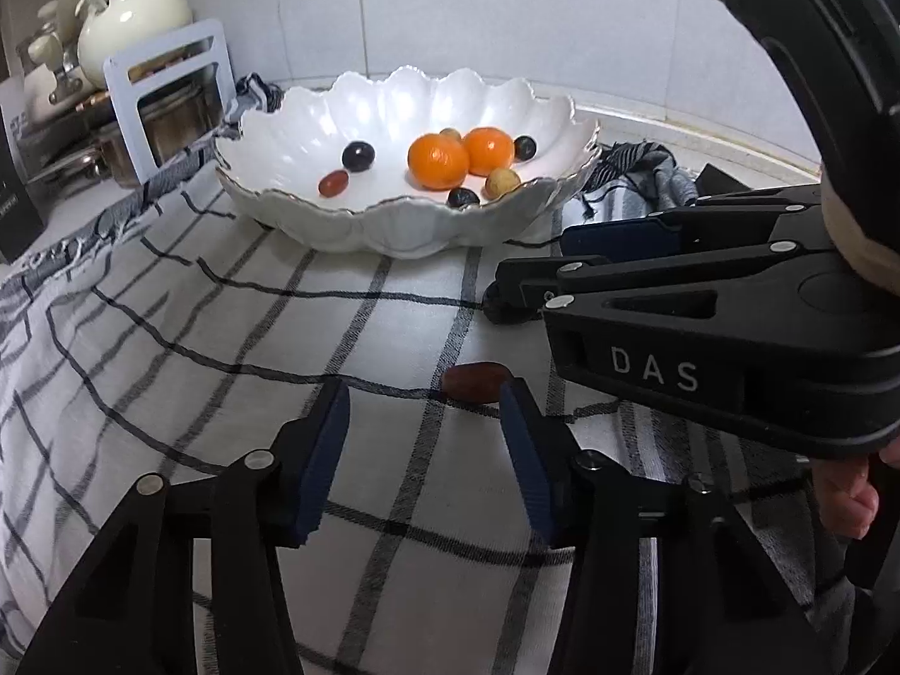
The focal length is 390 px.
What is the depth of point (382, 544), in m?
0.124
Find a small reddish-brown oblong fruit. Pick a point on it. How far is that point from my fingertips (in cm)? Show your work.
Where the fingertips would meet: at (423, 388), depth ~ 13.1 cm
Small reddish-brown oblong fruit: at (476, 381), depth ~ 16.5 cm
Forward = object depth - fingertip depth = 16.5 - 13.1 = 3.4 cm
Right of the fingertips ~ 2.3 cm
Down from the fingertips ~ 0.6 cm
Distance = sqrt(forward**2 + right**2 + down**2) = sqrt(3.4**2 + 2.3**2 + 0.6**2) = 4.1 cm
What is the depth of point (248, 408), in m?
0.168
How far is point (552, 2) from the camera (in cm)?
29.6
